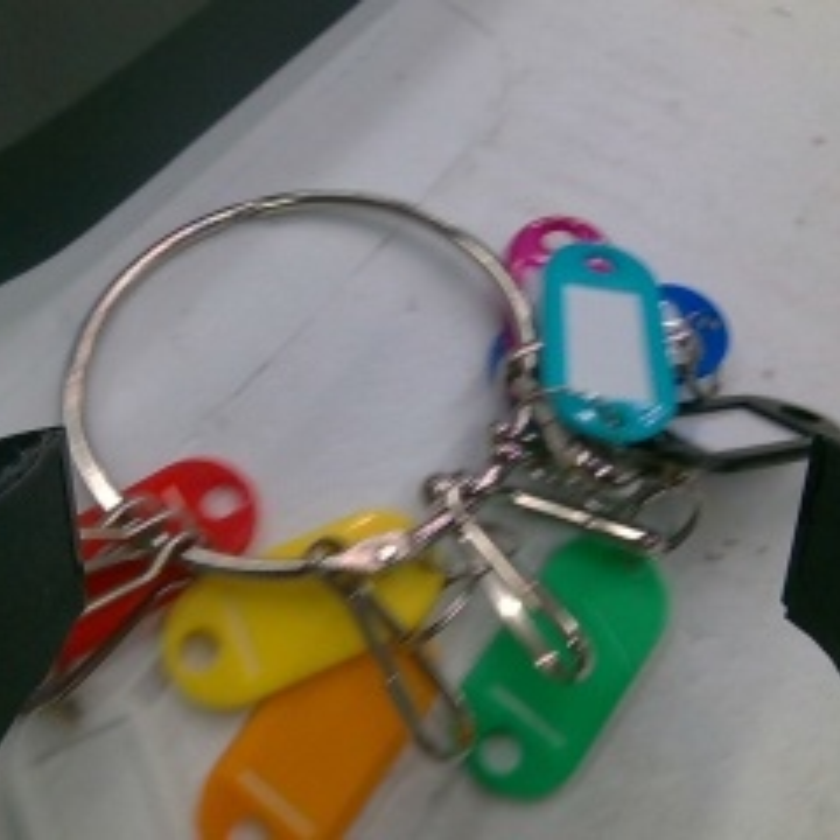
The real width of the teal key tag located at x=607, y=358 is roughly 2.2 cm.
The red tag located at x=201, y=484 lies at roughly 13.8 cm from the camera.
